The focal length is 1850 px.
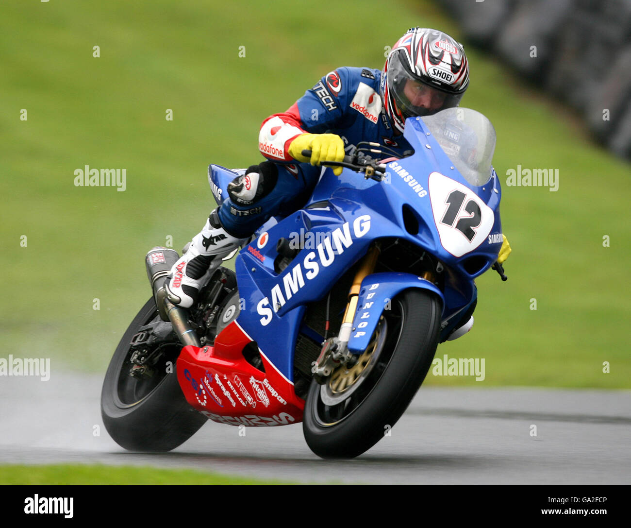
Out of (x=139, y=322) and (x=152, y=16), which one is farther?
(x=152, y=16)

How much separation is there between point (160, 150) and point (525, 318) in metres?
6.99

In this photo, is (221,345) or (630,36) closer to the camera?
(221,345)

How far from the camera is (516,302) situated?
18.1 m

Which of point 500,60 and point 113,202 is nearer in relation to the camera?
point 113,202

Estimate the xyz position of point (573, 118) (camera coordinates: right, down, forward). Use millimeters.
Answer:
(3854, -2175, 27562)

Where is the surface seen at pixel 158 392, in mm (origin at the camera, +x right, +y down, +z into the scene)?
(-738, 605, 8672)

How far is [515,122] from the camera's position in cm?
2731

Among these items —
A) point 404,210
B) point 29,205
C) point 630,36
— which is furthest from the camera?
point 630,36

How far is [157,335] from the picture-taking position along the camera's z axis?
349 inches

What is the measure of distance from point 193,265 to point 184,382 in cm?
76

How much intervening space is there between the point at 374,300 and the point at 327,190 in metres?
1.11

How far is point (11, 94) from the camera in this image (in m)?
23.6

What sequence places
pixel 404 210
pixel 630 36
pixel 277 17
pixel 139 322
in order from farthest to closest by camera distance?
pixel 277 17 → pixel 630 36 → pixel 139 322 → pixel 404 210

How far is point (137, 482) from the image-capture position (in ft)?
19.5

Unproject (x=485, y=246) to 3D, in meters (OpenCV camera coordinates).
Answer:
(0.60, -0.06, 6.48)

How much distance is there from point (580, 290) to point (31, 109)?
798cm

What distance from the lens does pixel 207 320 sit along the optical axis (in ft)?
27.5

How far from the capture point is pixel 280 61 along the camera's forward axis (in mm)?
27812

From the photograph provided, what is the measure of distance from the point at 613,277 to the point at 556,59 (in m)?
8.19

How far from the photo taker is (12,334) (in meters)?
14.6

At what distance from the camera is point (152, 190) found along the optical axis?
21.2m

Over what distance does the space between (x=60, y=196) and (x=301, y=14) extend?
33.2 feet
